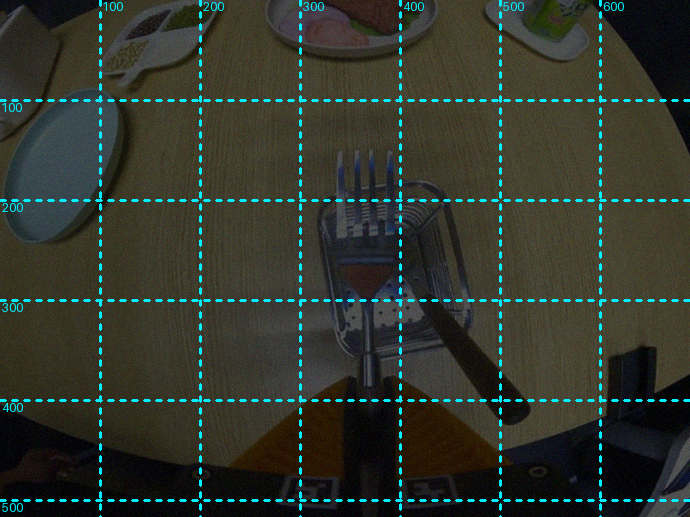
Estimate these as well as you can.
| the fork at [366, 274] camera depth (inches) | 6.0 |
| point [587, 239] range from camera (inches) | 11.2 |
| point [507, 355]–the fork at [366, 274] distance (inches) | 7.7 |
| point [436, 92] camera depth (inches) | 12.5 |
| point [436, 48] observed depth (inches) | 13.0 |
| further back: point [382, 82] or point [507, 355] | point [382, 82] |
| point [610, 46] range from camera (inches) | 12.8 |
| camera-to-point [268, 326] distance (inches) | 11.3 |
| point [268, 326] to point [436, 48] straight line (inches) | 14.8 |
